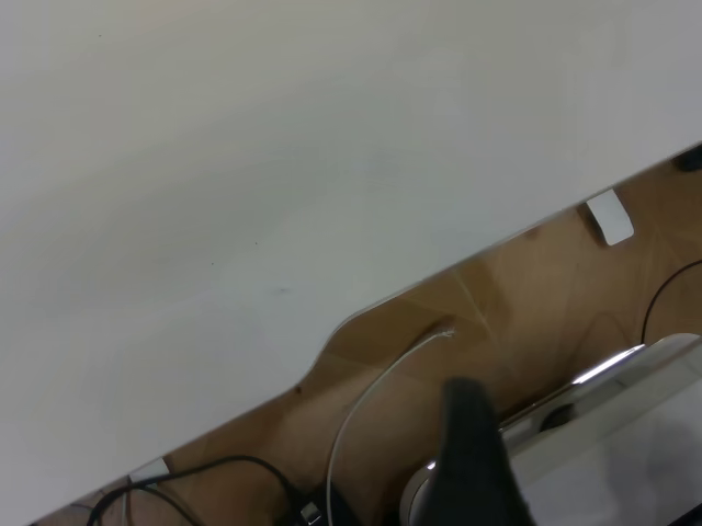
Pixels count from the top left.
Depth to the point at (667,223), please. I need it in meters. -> ~1.498 meters
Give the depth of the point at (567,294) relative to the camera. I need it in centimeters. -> ~143.5 centimeters
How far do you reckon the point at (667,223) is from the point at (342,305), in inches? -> ~49.5 inches
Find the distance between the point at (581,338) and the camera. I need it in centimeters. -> ~142.3 centimeters
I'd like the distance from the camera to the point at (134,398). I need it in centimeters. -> ~43.7 centimeters
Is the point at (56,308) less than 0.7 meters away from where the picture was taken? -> Yes
